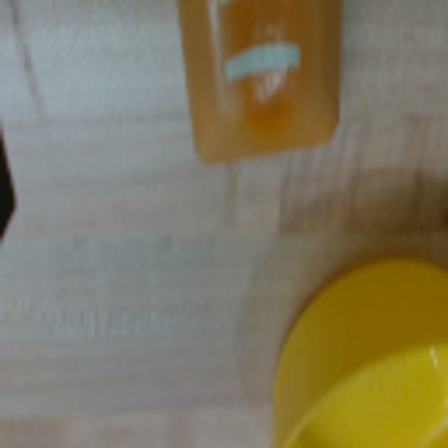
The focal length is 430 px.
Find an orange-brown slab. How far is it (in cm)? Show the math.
Position in the image: (257, 75)
Edges: (187, 82), (337, 82)
Size in pixels = 337 - 187 = 150 px
Real size ≈ 4.3 cm
Distance from the camera = focal length × real size / size in pixels = 430 × 4.3 / 150 = 12.3 cm
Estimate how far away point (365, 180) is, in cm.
15.5
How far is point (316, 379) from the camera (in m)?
0.148
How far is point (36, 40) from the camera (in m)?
0.132
